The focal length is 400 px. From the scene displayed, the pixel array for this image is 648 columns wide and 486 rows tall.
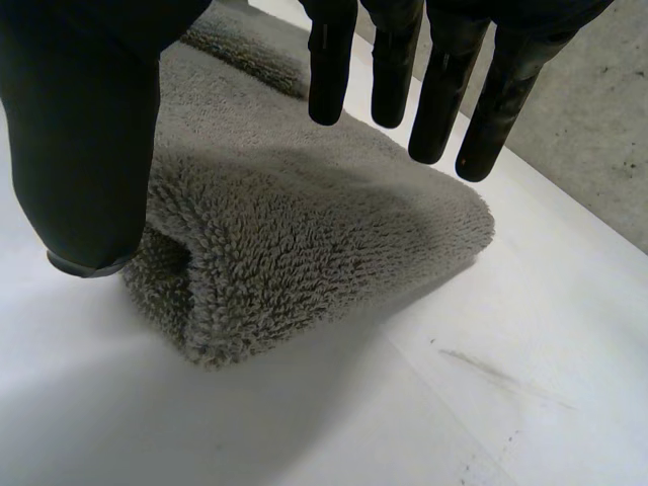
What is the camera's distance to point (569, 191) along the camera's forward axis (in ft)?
1.925

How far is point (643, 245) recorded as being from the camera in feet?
1.777

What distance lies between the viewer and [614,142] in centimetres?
54.1

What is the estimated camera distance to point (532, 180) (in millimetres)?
527

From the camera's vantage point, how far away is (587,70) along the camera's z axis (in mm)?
545

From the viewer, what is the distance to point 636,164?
530mm

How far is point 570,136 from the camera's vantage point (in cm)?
57.3

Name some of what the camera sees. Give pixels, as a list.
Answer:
- towel [305,233]
